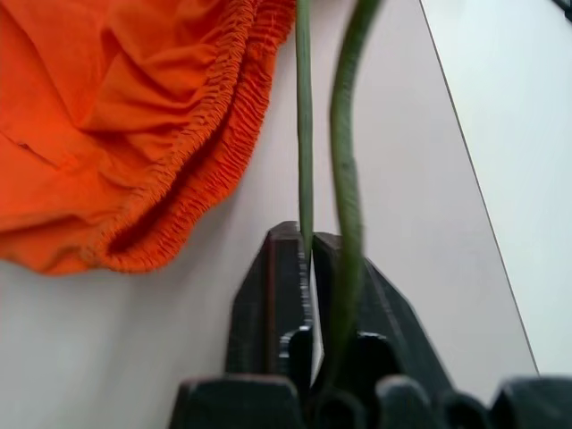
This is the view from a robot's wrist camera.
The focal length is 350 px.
> Of point x=280, y=250 and point x=38, y=22, which one is farther from the camera?
Point x=38, y=22.
> Can you tell me which is farther away, point x=84, y=114 or point x=326, y=245?
Point x=84, y=114.
> For point x=247, y=294 and point x=63, y=155, which is farther from the camera?
Point x=63, y=155.
> distance from camera to point x=107, y=43? (in inches) Roughly is fine. Spell it out.
Six inches.
